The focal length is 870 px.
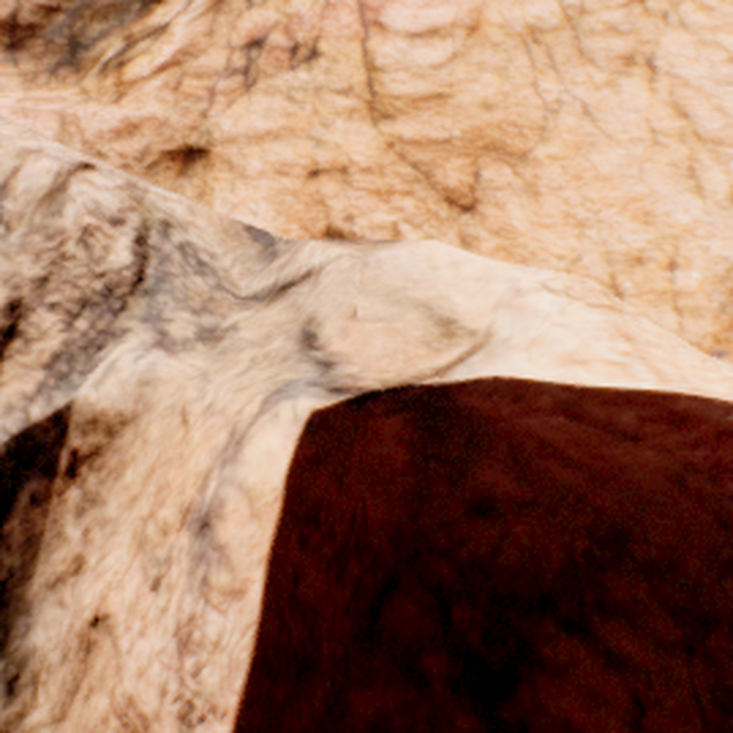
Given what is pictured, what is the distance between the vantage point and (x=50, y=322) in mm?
3875

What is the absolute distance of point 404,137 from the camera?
10012 mm

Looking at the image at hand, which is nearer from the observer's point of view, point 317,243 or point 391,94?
point 317,243

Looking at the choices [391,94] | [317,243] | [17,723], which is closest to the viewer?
[17,723]

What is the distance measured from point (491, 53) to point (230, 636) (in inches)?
384

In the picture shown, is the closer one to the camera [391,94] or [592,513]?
[592,513]

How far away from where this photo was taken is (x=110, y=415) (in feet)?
12.1

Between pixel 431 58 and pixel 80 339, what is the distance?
321 inches

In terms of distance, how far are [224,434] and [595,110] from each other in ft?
29.4

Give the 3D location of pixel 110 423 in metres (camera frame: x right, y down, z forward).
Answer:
(-1.11, 0.23, 3.69)

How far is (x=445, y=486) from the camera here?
7.31 ft

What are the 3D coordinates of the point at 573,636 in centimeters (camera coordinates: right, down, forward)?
(40, 53, 183)

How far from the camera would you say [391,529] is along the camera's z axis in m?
2.30

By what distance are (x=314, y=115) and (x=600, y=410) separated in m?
8.35

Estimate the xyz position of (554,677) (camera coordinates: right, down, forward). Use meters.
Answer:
(0.36, 0.61, 1.83)

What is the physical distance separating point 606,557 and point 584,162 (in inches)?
350

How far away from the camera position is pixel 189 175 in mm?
9502

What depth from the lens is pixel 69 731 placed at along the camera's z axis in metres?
3.21

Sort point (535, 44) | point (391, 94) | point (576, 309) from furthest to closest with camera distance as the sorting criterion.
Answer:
point (535, 44)
point (391, 94)
point (576, 309)

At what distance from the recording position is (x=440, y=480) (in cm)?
225

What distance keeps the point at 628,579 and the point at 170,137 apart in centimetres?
899

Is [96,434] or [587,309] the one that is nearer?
[587,309]

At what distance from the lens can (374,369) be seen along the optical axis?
3.13m
